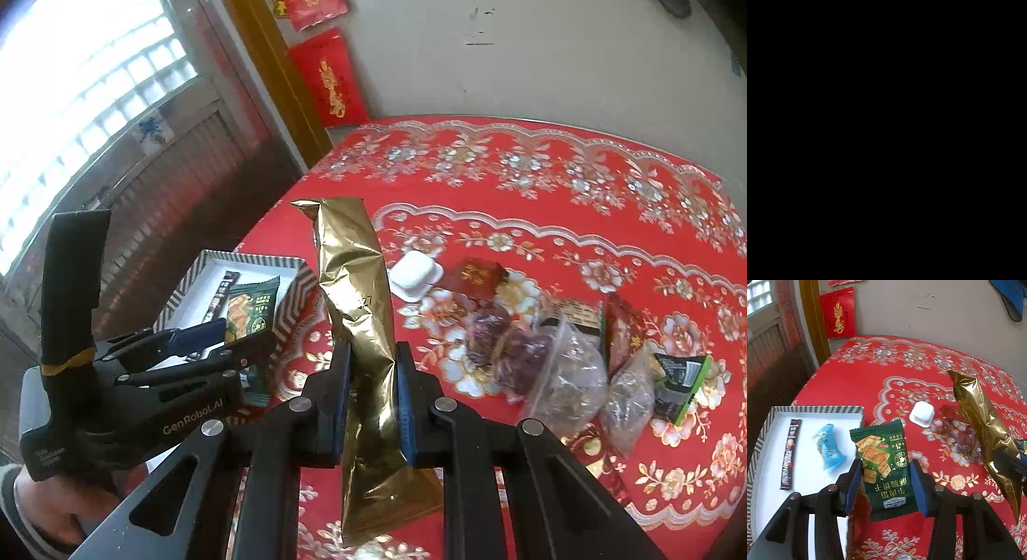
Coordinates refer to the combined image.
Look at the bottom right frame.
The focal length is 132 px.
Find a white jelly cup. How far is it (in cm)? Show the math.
Pixel: (922, 414)
Endpoints: (912, 409), (933, 419)
Apparent size = sqrt((933 - 912)^2 + (419 - 409)^2) = 23 px
Real size ≈ 4.4 cm
Distance = focal length * real size / apparent size = 132 * 4.4 / 23 = 25.3 cm
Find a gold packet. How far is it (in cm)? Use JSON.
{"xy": [984, 426], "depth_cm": 9.3}
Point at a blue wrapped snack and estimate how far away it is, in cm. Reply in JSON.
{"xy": [828, 447], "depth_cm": 18.7}
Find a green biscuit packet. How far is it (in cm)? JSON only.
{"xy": [885, 463], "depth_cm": 11.8}
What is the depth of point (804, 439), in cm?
22.1
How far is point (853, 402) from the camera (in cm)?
27.2
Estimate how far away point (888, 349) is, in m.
0.400
